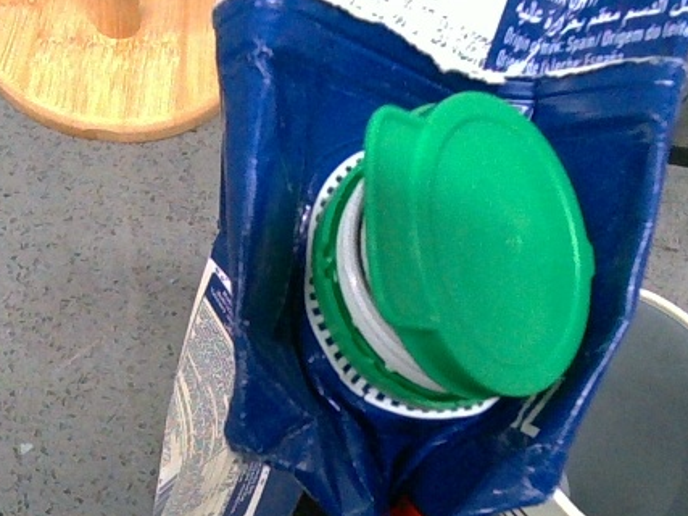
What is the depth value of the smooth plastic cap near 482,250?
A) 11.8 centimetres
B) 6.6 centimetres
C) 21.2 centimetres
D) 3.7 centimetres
B) 6.6 centimetres
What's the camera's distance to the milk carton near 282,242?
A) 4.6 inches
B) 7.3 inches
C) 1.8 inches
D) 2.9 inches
D) 2.9 inches
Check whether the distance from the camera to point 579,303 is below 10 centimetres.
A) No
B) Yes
B) Yes
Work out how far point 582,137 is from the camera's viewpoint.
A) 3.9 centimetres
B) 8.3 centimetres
B) 8.3 centimetres
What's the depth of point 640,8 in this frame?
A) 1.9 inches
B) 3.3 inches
B) 3.3 inches
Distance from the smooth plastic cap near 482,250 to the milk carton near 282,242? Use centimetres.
2.2 centimetres
